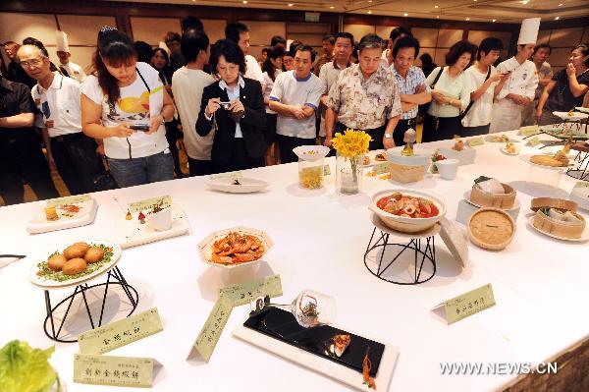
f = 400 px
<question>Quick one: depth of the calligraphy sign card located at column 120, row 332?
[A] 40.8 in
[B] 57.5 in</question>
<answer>[A]</answer>
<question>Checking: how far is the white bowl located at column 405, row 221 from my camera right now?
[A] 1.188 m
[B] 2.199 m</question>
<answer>[A]</answer>
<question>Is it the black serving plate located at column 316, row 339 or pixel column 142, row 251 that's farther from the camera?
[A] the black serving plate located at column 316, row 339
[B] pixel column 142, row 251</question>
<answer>[B]</answer>
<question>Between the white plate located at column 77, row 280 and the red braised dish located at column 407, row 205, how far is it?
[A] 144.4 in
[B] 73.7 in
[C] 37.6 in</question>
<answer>[C]</answer>
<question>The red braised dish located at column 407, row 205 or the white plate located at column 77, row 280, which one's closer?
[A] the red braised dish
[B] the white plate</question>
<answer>[B]</answer>
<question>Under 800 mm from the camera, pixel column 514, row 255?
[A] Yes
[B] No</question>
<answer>[B]</answer>
